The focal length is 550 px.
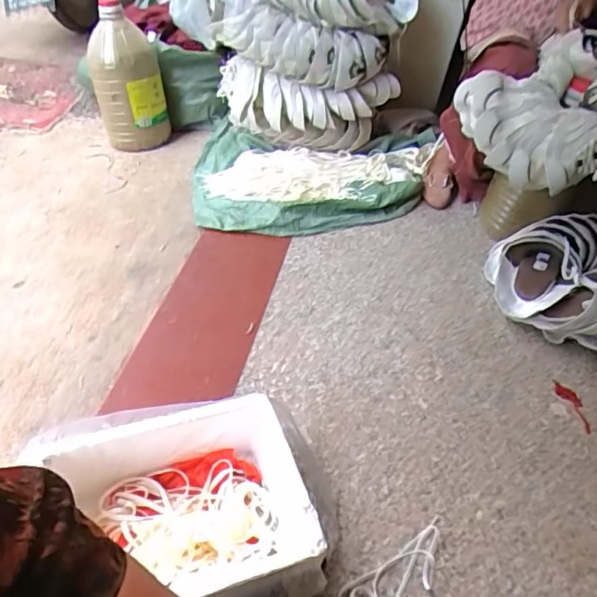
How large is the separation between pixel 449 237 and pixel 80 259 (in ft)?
3.04

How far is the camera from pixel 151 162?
1.66 metres

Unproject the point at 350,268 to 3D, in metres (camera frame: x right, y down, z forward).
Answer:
(0.124, -0.072, 1.285)

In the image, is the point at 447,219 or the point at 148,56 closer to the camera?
the point at 447,219

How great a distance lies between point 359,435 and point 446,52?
3.778 ft

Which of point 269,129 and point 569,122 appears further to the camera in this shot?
point 269,129

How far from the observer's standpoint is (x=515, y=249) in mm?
1277

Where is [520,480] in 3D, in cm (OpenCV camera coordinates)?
(39.2, 32.1, 96.3)

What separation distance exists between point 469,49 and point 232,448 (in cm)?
116.9

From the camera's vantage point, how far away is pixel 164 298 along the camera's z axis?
1179 mm

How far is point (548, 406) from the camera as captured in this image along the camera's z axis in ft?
3.53

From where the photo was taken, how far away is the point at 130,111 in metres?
1.70

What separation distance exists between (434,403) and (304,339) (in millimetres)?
288

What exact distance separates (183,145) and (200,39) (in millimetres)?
364

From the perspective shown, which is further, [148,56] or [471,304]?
[148,56]

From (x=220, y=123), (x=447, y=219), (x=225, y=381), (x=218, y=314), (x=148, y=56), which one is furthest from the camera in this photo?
(x=148, y=56)

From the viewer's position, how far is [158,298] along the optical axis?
3.935 feet

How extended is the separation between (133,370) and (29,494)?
782mm

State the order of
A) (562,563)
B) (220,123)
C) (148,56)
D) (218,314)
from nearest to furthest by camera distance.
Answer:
(562,563), (218,314), (220,123), (148,56)

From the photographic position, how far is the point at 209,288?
120.7 centimetres

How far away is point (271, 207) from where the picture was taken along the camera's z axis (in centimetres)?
137.6

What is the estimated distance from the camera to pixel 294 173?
1463 mm

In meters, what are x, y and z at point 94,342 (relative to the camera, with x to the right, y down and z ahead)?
(-0.418, 0.089, 1.115)
